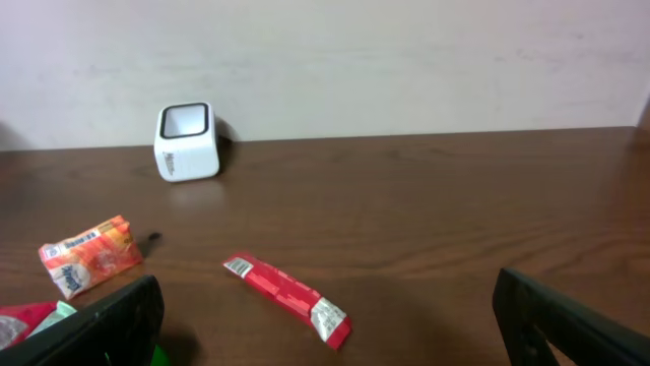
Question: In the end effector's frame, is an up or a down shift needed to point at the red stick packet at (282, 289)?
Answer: down

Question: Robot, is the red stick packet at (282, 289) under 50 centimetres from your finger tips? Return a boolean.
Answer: true

